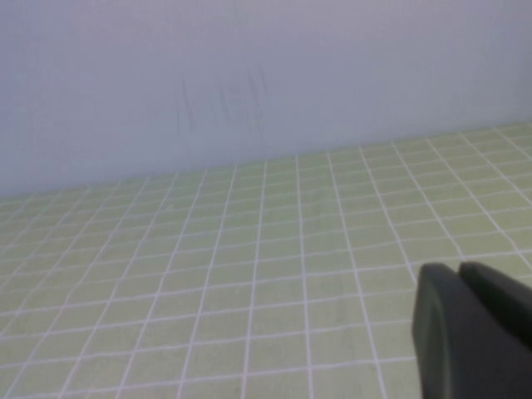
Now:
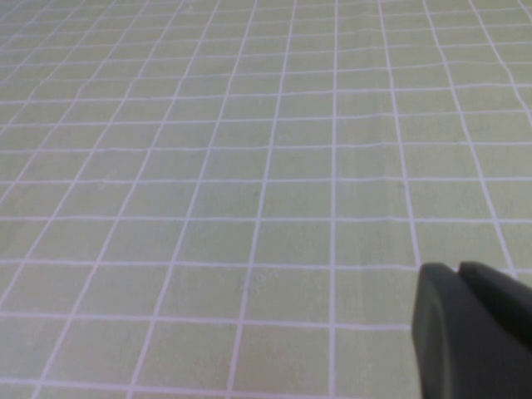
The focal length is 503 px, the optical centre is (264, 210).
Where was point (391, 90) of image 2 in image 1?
[353, 270]
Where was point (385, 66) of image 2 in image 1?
[346, 248]
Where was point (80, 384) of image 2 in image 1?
out of view
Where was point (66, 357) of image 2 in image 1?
out of view
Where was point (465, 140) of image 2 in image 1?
hidden
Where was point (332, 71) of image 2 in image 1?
[299, 256]
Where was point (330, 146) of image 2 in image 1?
[304, 333]
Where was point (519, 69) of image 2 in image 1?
[464, 241]
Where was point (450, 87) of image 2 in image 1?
[405, 264]
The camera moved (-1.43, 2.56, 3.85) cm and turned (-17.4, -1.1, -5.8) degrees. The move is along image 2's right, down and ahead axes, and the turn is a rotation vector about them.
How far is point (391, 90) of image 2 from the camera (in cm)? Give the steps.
Same point in image 1: (353, 270)
Lens distortion: small
Without the rotation = (353, 270) rotated by (17.4, 1.1, 5.8) degrees = (365, 125)
Parallax in y = 125 - 90 = 35 px
Pixels from centre = 125 - 210 = -85 px
Depth = (focal length * move down - pixels from centre * move ahead) / parallax = (503 * 2.56 - (-85) * 3.85) / 35 = (1287.68 - (-327.25)) / 35 = 1614.93 / 35 = 46.1 cm
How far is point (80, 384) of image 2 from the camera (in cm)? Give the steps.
Same point in image 1: out of view, so can't triangulate
Estimated depth ≈ 26.7 cm
